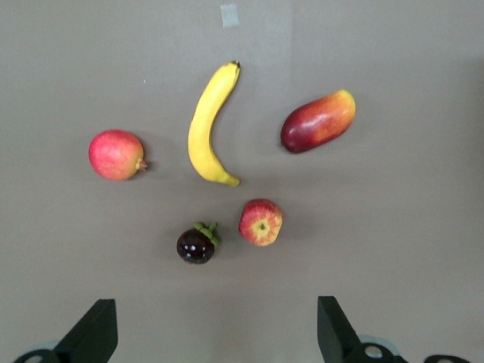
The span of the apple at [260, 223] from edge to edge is 6.2 cm.
